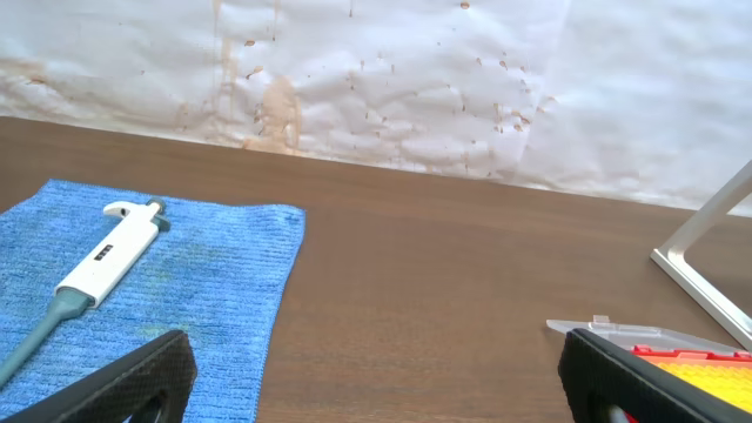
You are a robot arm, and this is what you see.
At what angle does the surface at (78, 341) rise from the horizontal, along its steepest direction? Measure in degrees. 0 deg.
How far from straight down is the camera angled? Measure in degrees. 60 deg.
